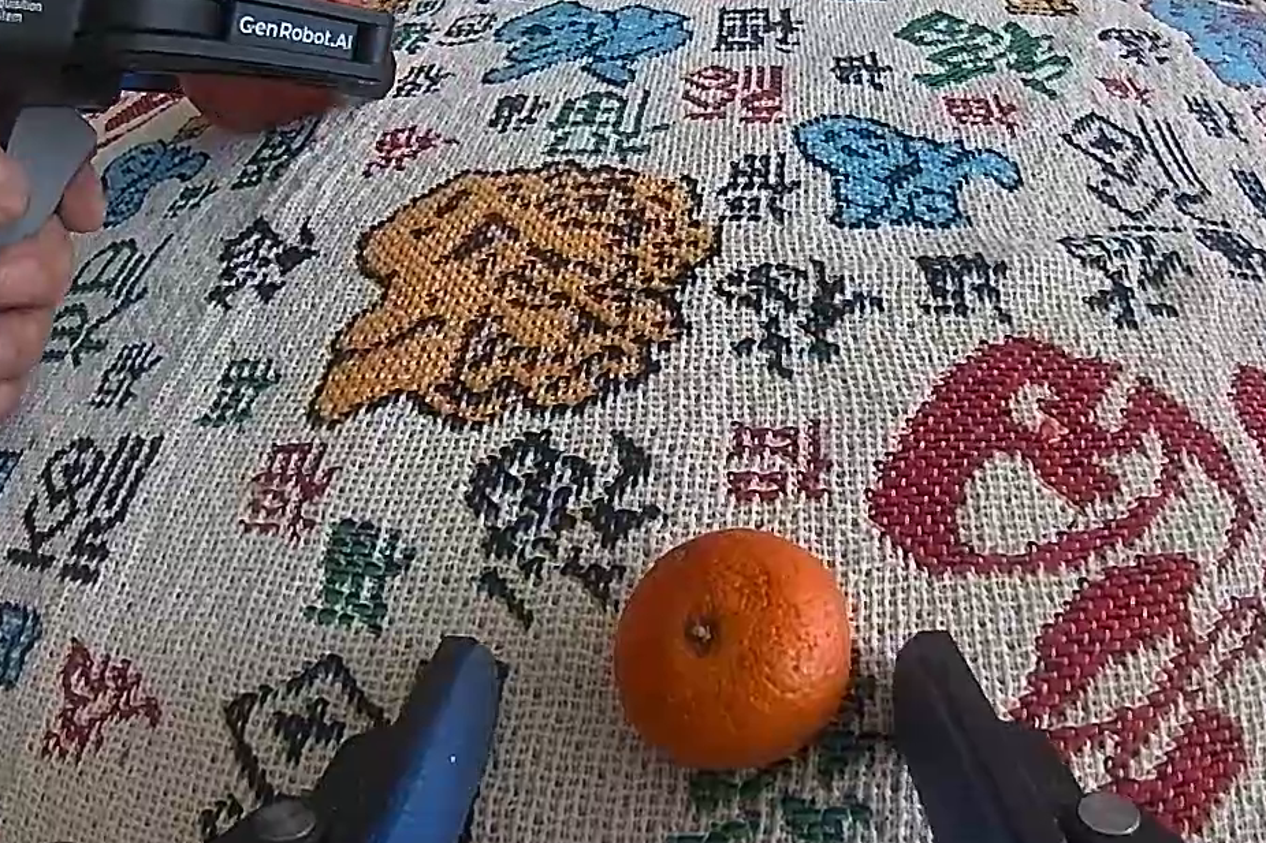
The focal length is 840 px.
What's the actual width across the orange, in meters? Round it.
=> 0.03
Looking at this photo, what's the depth of the orange, in meters? Round it.
=> 0.11
